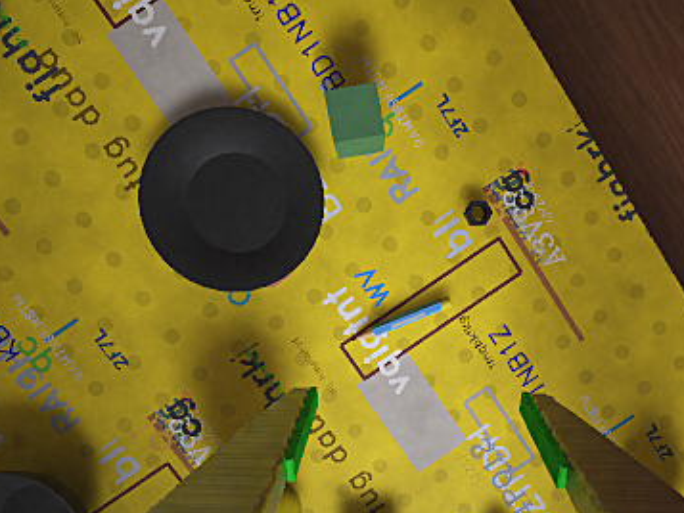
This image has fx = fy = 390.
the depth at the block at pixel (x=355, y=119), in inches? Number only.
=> 11.0
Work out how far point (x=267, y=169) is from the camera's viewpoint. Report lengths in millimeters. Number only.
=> 325
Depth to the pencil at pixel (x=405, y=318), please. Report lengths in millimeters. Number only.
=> 309
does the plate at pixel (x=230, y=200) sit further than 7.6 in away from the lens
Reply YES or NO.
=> YES
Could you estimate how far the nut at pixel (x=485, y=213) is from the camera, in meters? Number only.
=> 0.308
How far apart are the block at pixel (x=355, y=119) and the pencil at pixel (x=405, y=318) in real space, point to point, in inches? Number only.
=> 6.1
